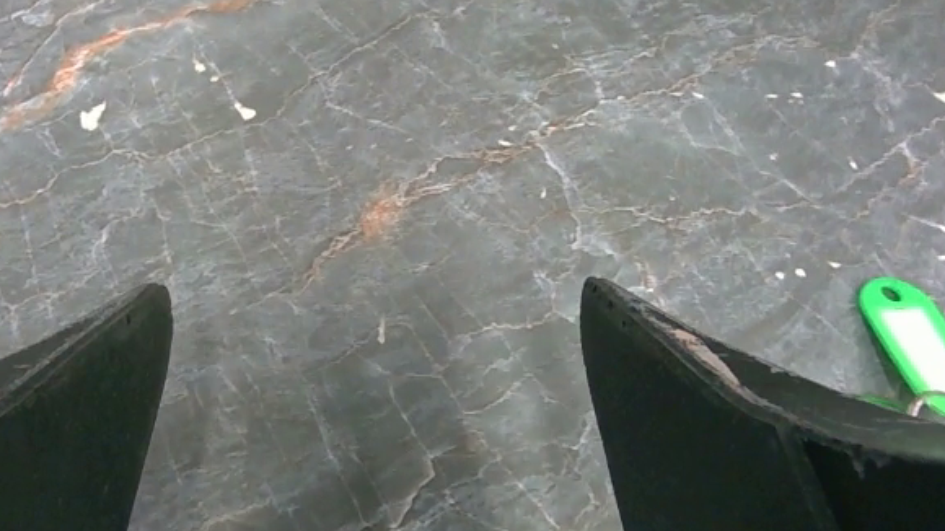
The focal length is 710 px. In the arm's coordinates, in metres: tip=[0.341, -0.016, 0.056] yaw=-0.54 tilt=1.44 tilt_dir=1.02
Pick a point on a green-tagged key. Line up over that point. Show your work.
Green-tagged key: pixel (913, 331)
Where the gripper would land: (362, 373)
Gap right in the picture ≈ 0.163 m
Gap up in the picture ≈ 0.015 m
Picture right, in the arm's axes = (cos(yaw), sin(yaw)) = (cos(-0.54), sin(-0.54)) = (0.858, -0.514)
Picture up, in the arm's axes = (-sin(yaw), cos(yaw)) = (0.514, 0.858)
Move = gap right · picture right + gap up · picture up = 0.163 · (0.858, -0.514) + 0.015 · (0.514, 0.858) = (0.148, -0.071) m
New position = tip + move = (0.341, -0.016) + (0.148, -0.071) = (0.489, -0.087) m
Distance to move = √(0.148² + (-0.071)²) = 0.164 m
Lined up before moving (within 0.02 m)? 0.164 ≥ 0.02, so no
